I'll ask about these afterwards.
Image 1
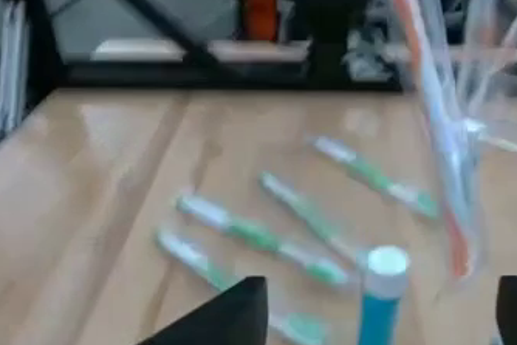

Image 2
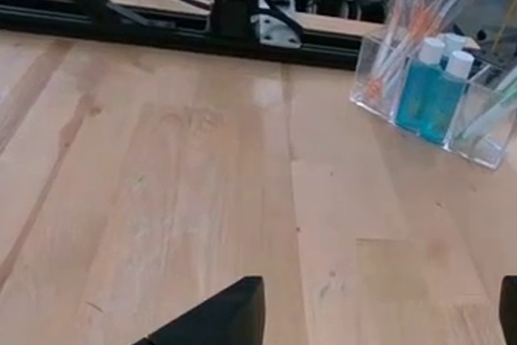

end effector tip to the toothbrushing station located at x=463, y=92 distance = 16.4 inches
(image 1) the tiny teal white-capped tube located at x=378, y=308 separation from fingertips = 6.9 inches
